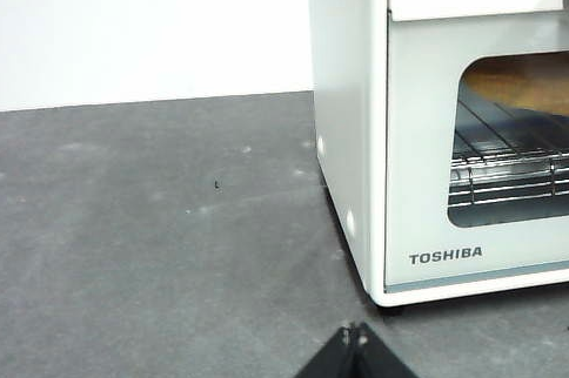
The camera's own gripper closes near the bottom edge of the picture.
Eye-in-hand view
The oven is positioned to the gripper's right.
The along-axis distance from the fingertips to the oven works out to 6.1 inches.
